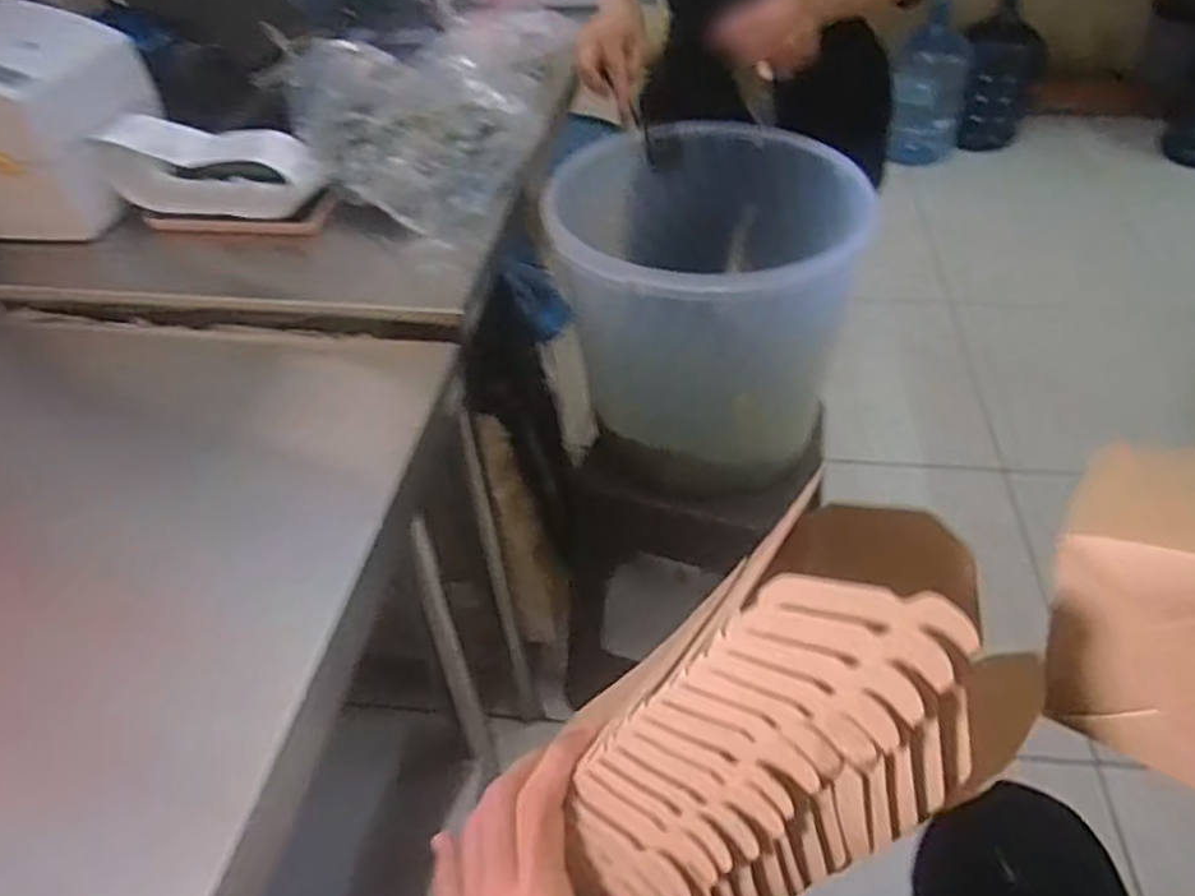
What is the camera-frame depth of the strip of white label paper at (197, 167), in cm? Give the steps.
Opposite edges: (97, 155), (328, 184)
Real span parallel to the image plane ≈ 22.7 cm
Span in the image = √((328 − 97)² + (184 − 155)²) = 233 px
Focal length ≈ 800 px
Depth = focal length × real span / span in the image = 800 × 22.7 / 233 = 77.9 cm
